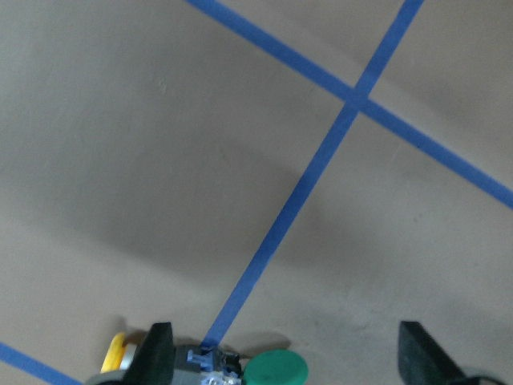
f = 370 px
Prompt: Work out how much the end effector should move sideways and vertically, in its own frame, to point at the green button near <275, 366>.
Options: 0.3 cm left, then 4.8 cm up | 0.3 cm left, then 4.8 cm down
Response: 0.3 cm left, then 4.8 cm down

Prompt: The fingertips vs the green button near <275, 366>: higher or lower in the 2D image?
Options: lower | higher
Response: higher

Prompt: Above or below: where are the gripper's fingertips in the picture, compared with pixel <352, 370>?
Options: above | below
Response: above

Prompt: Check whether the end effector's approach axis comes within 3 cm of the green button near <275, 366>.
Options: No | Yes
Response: No

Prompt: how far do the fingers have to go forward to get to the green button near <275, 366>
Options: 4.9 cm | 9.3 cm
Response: 4.9 cm

